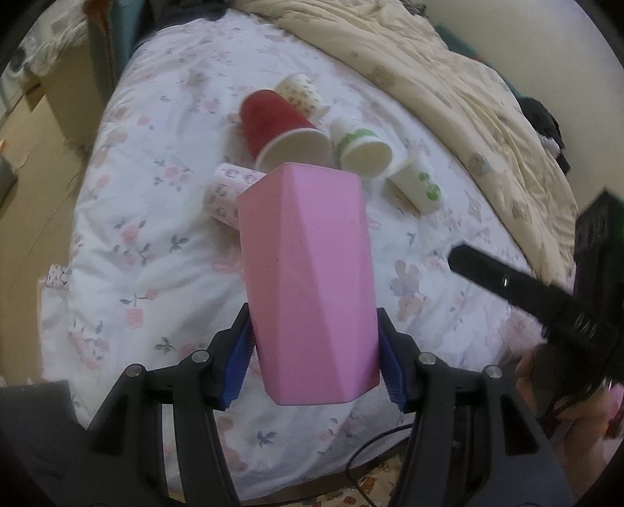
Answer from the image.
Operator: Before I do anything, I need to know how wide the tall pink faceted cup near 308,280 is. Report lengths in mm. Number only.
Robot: 51
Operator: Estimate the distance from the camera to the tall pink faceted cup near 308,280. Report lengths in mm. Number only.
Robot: 83
